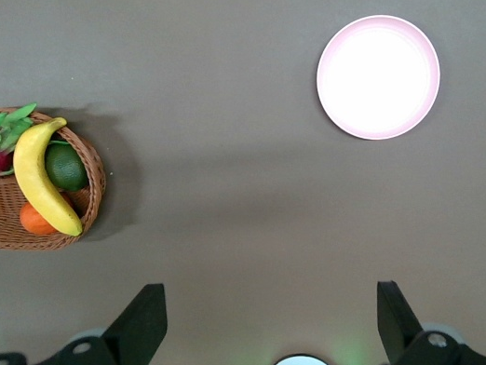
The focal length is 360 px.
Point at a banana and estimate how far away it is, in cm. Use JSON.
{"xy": [41, 178], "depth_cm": 56.0}
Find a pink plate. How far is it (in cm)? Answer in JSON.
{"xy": [377, 75], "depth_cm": 59.2}
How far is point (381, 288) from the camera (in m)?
0.137
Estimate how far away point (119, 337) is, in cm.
11.3
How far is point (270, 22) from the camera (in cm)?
59.3
